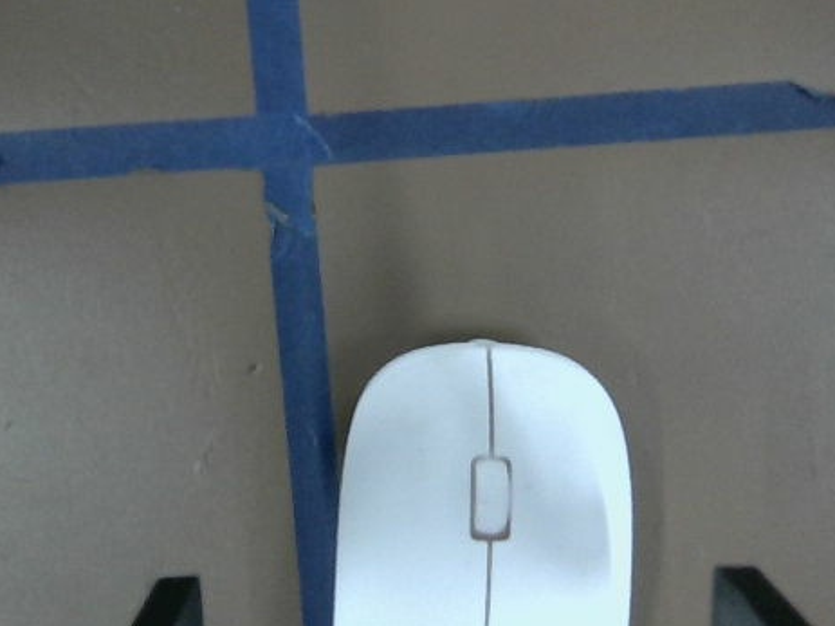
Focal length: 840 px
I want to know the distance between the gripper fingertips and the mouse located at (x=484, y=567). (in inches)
0.4 inches
